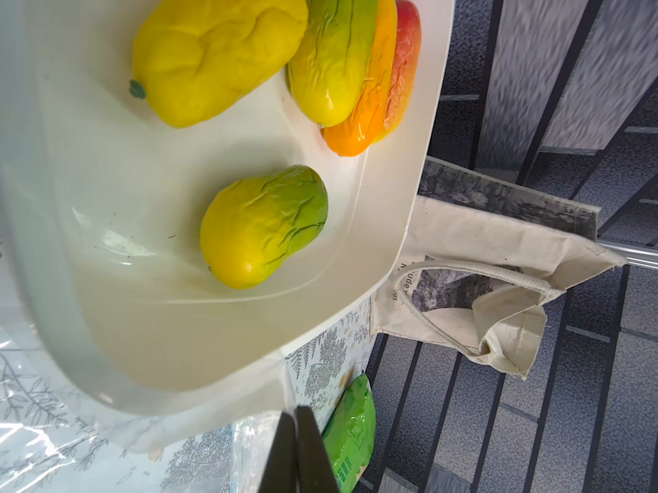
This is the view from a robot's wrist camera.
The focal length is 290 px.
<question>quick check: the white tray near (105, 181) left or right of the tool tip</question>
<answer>left</answer>
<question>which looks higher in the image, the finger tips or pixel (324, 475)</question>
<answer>the finger tips</answer>
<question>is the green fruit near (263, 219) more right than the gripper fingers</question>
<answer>no</answer>
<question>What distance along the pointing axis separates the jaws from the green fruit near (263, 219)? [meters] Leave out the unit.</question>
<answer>0.092</answer>
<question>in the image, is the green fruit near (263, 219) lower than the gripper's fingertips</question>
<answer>no</answer>
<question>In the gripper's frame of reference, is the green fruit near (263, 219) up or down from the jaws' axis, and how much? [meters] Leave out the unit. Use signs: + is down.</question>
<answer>-0.031</answer>
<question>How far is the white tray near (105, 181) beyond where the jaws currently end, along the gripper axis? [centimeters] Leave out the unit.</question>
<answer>7.3</answer>
